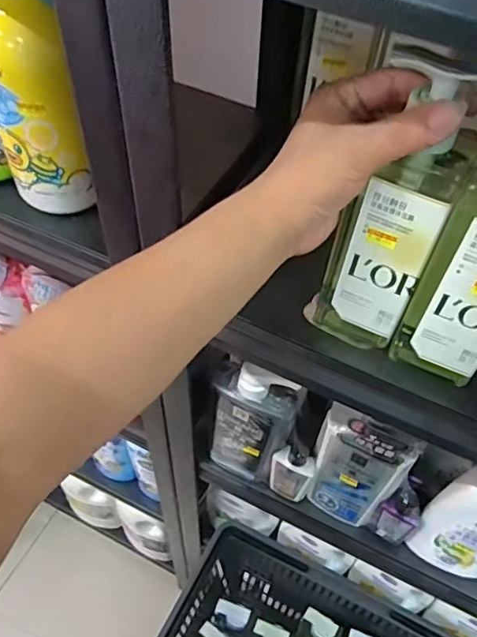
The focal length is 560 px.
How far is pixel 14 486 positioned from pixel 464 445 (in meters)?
0.347

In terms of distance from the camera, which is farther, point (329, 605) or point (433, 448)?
point (329, 605)

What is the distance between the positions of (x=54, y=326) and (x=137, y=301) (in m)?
0.051

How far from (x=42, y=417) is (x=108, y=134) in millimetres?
202

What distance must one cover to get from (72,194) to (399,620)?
0.801 metres

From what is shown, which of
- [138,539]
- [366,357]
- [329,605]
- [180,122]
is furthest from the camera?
[138,539]

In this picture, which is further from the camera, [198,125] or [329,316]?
[198,125]

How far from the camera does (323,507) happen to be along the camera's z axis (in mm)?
713

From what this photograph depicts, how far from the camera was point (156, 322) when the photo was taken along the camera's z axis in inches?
13.59

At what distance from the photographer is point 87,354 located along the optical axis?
0.333m

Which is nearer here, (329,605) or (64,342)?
(64,342)

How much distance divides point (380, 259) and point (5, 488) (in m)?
0.291

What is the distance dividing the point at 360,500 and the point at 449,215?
0.426 meters

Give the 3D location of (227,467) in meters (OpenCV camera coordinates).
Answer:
(-0.015, 0.207, 0.757)

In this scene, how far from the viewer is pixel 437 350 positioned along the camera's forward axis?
43.4cm

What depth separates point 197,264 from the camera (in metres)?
0.360

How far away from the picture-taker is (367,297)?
17.39 inches

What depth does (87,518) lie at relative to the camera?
55.64 inches

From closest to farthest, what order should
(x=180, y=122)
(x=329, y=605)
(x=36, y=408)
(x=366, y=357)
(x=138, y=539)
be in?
(x=36, y=408) → (x=366, y=357) → (x=180, y=122) → (x=329, y=605) → (x=138, y=539)

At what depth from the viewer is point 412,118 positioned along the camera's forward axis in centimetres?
32.5

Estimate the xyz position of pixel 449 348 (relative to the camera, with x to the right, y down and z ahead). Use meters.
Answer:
(0.162, 0.024, 0.428)

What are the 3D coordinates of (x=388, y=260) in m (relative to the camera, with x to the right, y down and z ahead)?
(0.109, -0.040, 0.411)

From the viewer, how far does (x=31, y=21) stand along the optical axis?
0.447 meters
